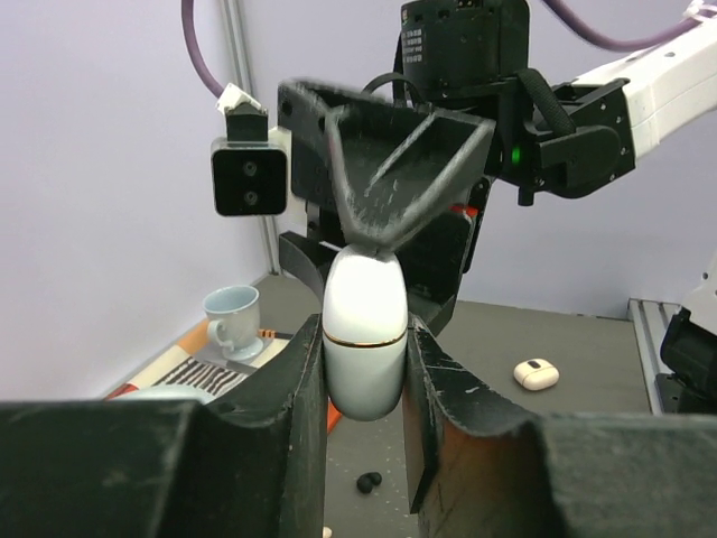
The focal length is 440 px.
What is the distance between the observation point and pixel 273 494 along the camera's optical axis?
59 mm

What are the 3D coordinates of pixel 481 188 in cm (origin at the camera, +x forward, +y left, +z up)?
(19.9, -5.3, 3.7)

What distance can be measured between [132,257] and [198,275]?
148 millimetres

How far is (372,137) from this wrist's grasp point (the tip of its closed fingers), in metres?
0.082

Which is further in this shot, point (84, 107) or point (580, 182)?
point (84, 107)

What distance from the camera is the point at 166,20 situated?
0.705 meters

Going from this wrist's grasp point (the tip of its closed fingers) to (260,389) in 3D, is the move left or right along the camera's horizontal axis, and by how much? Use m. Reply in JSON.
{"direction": "left", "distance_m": 0.021}

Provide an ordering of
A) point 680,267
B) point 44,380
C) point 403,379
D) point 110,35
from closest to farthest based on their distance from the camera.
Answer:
point 403,379 → point 44,380 → point 110,35 → point 680,267

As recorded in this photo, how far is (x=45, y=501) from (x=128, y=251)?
29.28 inches

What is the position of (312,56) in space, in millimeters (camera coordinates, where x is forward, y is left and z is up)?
(799, 96, 391)

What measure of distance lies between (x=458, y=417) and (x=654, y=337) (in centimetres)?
72.7

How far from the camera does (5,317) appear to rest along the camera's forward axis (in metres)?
0.535

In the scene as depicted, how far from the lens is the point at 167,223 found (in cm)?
74.8

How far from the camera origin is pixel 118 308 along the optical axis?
0.677 metres

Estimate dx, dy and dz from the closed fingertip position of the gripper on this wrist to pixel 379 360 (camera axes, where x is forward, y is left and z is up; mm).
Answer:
(-30, -3, -6)

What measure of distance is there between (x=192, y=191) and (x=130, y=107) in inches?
6.80

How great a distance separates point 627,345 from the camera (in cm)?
64.3

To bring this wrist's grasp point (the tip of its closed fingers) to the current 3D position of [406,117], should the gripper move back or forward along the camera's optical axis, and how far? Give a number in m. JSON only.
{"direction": "forward", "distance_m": 0.028}

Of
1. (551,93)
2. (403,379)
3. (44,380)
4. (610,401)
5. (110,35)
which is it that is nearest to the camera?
(403,379)

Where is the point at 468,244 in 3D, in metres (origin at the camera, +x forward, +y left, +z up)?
(0.196, -0.047, 0.011)

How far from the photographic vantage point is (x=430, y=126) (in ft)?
0.555

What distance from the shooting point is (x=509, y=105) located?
0.840 feet

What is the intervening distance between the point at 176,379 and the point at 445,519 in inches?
25.58

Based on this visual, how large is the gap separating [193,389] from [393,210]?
520mm

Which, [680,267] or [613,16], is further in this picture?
[680,267]

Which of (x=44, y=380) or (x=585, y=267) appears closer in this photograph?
(x=44, y=380)

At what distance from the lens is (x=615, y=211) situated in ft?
2.327
